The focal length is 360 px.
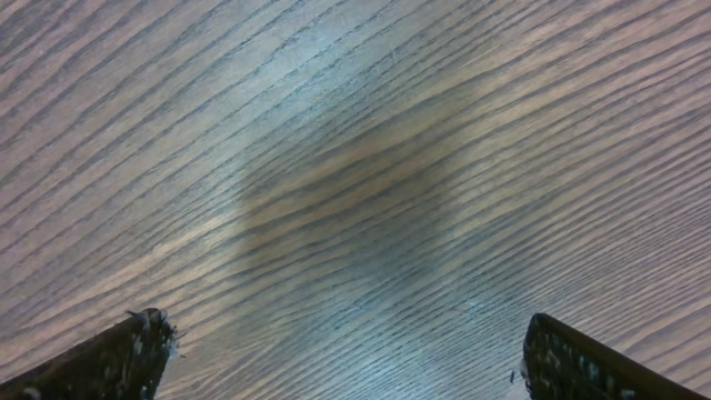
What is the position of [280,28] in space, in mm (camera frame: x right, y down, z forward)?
(-32, -77, 162)

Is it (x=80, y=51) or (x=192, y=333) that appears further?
(x=192, y=333)

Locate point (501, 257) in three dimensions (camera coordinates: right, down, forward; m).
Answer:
(0.076, 0.030, 0.183)

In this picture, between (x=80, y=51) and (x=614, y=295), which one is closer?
(x=80, y=51)

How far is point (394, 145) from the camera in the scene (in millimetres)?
172

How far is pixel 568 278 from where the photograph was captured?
18.6 centimetres

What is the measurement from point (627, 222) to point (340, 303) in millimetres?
151

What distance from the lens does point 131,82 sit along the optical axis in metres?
0.167

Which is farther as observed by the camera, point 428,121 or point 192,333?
point 192,333

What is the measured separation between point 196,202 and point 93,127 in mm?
59

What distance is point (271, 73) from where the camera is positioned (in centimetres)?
16.6

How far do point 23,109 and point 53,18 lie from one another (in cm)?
4.5

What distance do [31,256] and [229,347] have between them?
111 mm

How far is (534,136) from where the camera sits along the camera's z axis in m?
0.172

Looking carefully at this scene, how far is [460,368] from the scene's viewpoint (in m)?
0.196

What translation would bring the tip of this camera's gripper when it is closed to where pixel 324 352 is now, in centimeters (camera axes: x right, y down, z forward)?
(-1.5, 4.8, 9.9)

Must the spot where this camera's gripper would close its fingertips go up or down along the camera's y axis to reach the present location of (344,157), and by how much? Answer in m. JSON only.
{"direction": "up", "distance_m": 0.055}

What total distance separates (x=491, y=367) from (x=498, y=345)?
1.4cm

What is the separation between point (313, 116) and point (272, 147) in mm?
25

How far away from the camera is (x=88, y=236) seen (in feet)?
0.593

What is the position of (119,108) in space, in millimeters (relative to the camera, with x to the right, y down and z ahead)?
(-110, -43, 169)

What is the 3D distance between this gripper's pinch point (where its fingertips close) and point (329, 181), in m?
0.092

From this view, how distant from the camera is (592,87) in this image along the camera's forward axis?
0.167 metres

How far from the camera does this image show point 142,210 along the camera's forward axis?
17.8cm

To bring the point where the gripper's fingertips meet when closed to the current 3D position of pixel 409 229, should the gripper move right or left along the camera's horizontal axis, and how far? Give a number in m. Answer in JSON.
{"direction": "right", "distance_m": 0.029}
